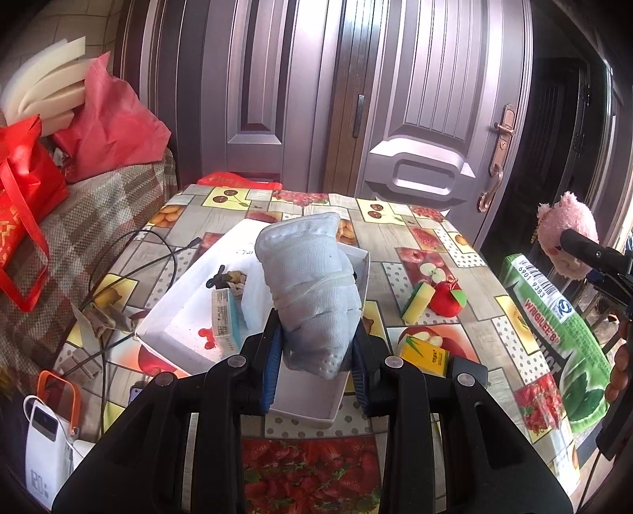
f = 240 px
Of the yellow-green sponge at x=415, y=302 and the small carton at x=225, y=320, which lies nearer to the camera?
small carton
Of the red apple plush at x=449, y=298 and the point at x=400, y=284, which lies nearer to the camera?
red apple plush at x=449, y=298
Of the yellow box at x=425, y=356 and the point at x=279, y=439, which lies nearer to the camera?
point at x=279, y=439
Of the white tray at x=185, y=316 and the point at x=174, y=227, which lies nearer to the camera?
white tray at x=185, y=316
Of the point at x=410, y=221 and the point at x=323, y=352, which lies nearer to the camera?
point at x=323, y=352
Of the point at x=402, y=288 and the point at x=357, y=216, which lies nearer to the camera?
point at x=402, y=288
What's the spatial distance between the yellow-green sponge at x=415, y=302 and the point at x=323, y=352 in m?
0.284
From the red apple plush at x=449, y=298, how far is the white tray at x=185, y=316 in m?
0.406
